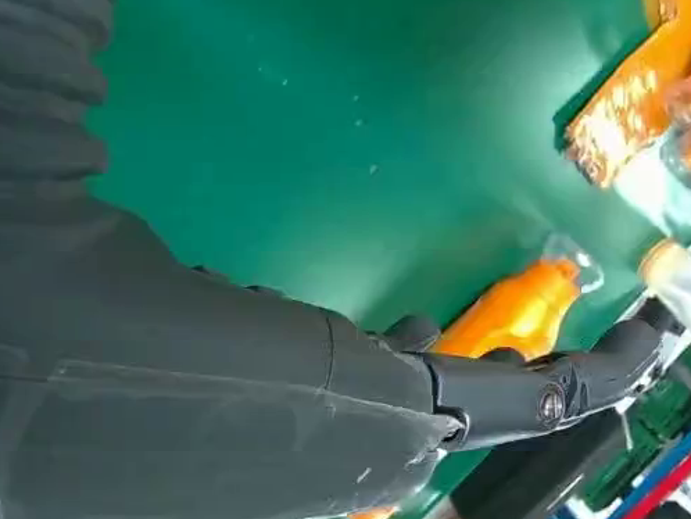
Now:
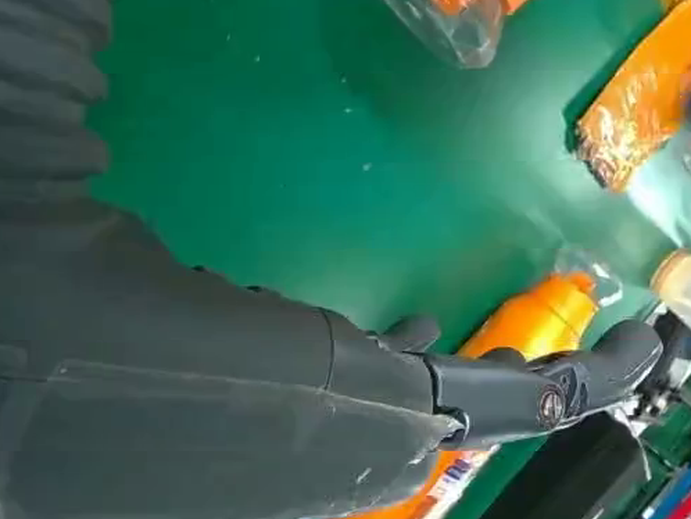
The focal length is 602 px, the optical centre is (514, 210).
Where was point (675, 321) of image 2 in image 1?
[661, 305]
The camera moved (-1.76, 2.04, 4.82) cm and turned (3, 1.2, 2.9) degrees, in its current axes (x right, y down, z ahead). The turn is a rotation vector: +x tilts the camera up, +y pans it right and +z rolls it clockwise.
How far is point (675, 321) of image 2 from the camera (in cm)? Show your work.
In image 1: (661, 305)
Lens distortion: small
Corrected for the turn = (661, 305) rotated by (-3, -1.2, -2.9) degrees = (654, 330)
Shift in x = 654 - 675 = -21 px
Pixels from centre = 654 - 514 = 140 px
Depth = (focal length × move right - pixels from centre × move ahead) / shift = (602 × (-1.76) - 140 × 4.82) / (-21) = (-1059.52 - 674.8) / (-21) = -1734.32 / (-21) = 82.6 cm
